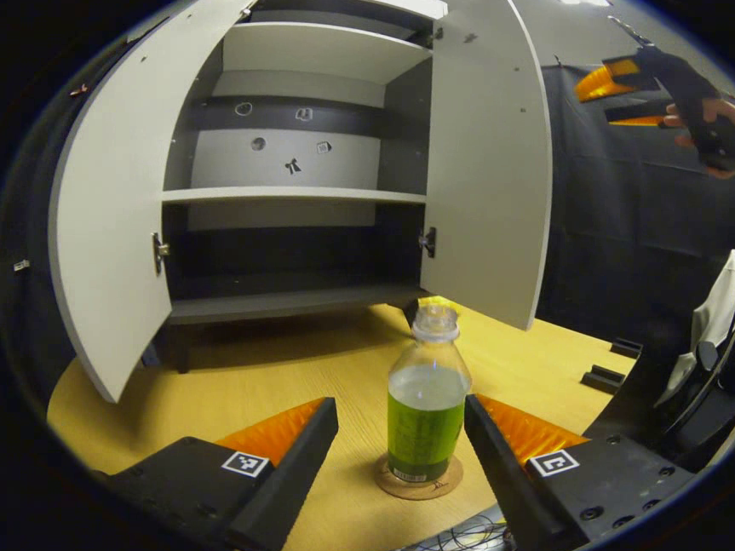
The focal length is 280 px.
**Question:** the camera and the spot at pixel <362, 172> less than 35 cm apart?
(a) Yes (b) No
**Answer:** b

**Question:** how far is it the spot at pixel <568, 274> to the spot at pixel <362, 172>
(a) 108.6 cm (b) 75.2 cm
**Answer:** a

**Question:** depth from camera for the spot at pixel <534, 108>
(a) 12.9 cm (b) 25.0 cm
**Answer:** b

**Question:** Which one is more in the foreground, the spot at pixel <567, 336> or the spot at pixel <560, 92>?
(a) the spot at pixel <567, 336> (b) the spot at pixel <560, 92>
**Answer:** a

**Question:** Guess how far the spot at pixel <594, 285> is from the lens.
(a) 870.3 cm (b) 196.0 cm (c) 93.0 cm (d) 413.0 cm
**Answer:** c

